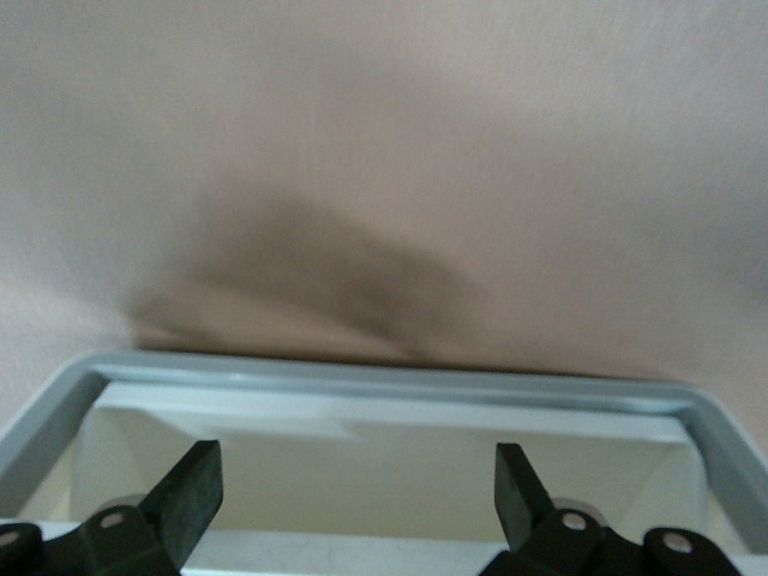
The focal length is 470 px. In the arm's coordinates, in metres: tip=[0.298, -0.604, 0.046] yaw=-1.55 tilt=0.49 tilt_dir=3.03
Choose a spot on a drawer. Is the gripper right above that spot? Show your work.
Drawer: pixel (396, 397)
Where the gripper would land: (358, 468)
Offset right in the image ≈ 0.012 m
Offset up in the image ≈ -0.002 m
Image right, in the arm's axes = (cos(yaw), sin(yaw)) = (cos(-1.55), sin(-1.55)) = (0.021, -1.000)
Image up, in the arm's axes = (-sin(yaw), cos(yaw)) = (1.000, 0.021)
Move = offset right × image right + offset up × image up = 0.012 × (0.021, -1.000) + (-0.002) × (1.000, 0.021) = (-0.002, -0.012) m
Target = tip + move = (0.298, -0.604) + (-0.002, -0.012) = (0.296, -0.616) m
Distance to move = √((-0.002)² + (-0.012)²) = 0.012 m
Lined up (within 0.02 m)? 0.012 < 0.02, so yes
